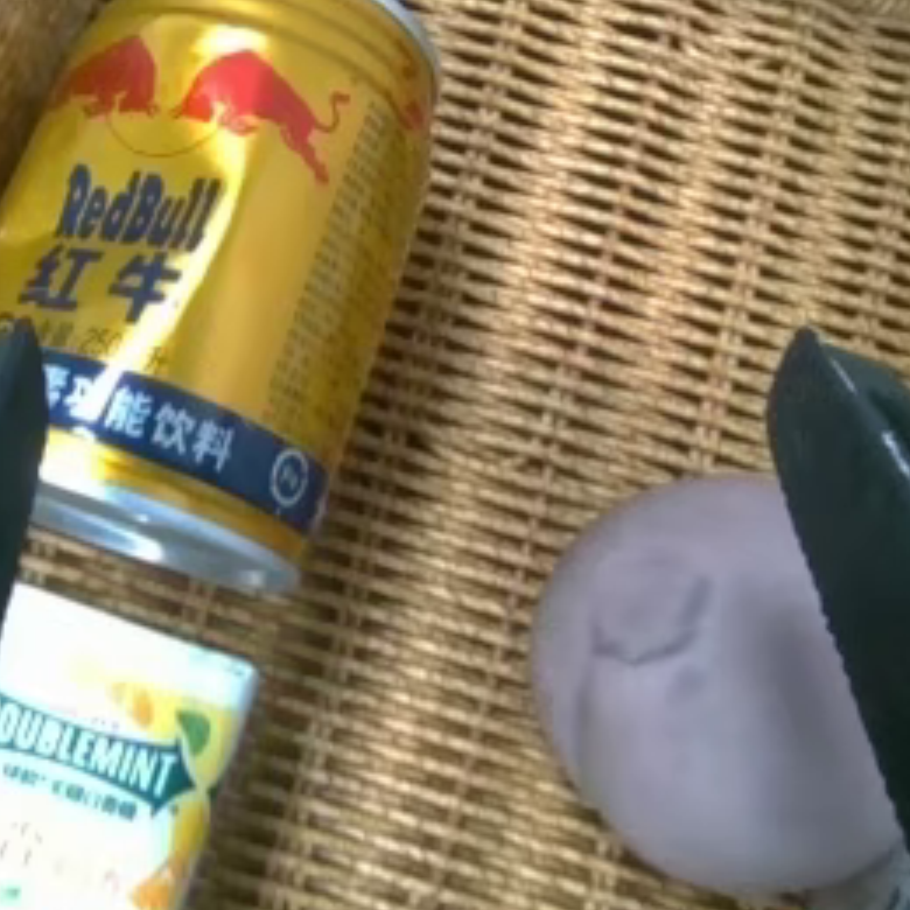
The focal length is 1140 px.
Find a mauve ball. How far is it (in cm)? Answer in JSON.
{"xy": [698, 712], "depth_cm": 16.8}
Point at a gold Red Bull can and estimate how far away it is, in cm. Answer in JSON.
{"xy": [201, 236], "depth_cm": 16.1}
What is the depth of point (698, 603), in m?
0.173
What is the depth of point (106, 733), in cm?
16.3
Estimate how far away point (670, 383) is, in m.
0.229
